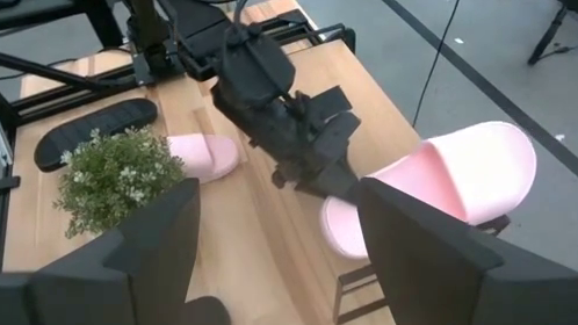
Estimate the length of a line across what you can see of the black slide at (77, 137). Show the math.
Actual size: about 25.0 cm
Edges: (35, 158), (151, 102)
Apparent size = sqrt((151 - 35)^2 + (158 - 102)^2) = 129 px
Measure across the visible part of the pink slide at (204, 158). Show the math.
Actual size: about 8.9 cm
Edges: (202, 135), (207, 181)
Apparent size = sqrt((207 - 202)^2 + (181 - 135)^2) = 46 px
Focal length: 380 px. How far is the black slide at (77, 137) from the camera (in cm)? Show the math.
Depth = focal length * actual size / apparent size = 380 * 25.0 / 129 = 73.6 cm
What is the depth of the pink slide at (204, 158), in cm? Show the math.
Depth = focal length * actual size / apparent size = 380 * 8.9 / 46 = 73.5 cm
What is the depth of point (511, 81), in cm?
185.5
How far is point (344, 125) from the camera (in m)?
0.357
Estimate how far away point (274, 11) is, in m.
1.022
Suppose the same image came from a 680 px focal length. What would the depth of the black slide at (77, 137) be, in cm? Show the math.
Depth = focal length * actual size / apparent size = 680 * 25.0 / 129 = 131.8 cm
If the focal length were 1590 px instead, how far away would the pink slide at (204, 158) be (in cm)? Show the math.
Depth = focal length * actual size / apparent size = 1590 * 8.9 / 46 = 307.6 cm
